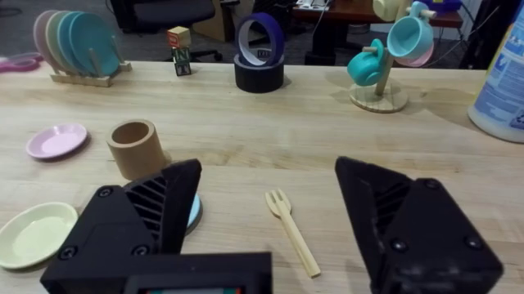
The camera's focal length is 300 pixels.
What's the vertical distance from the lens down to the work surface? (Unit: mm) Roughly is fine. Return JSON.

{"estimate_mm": 285}

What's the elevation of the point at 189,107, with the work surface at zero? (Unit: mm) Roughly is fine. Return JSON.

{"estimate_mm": 0}

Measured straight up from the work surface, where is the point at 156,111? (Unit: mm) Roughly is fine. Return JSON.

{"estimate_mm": 0}

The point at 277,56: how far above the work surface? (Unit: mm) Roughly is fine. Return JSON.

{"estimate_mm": 64}

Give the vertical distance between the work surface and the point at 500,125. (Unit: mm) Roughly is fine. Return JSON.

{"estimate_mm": 23}

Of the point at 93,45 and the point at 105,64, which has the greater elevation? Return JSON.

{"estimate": "point at 93,45"}

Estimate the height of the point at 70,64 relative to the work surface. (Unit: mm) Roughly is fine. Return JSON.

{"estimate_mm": 49}

